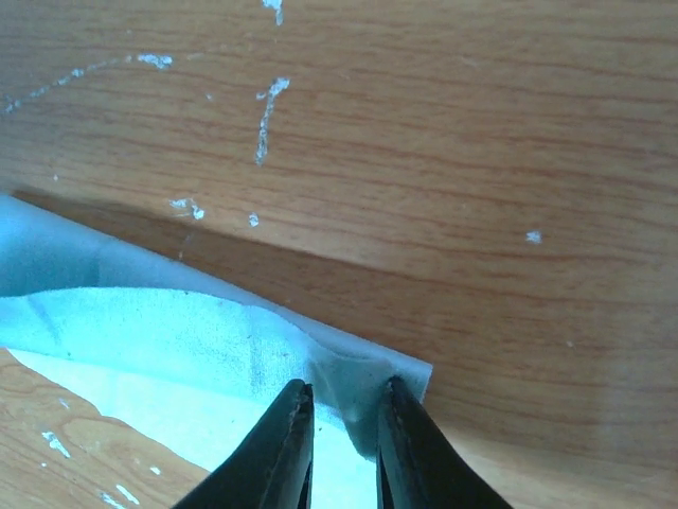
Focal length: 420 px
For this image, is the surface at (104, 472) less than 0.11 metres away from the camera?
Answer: Nope.
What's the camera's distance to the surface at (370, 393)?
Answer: Roughly 0.097 metres.
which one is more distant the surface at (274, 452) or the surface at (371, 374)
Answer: The surface at (371, 374).
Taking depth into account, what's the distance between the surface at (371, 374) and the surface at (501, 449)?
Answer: Roughly 0.035 metres.
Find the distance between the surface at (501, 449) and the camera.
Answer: Roughly 0.096 metres.
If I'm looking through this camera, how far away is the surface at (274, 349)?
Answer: Roughly 0.105 metres.
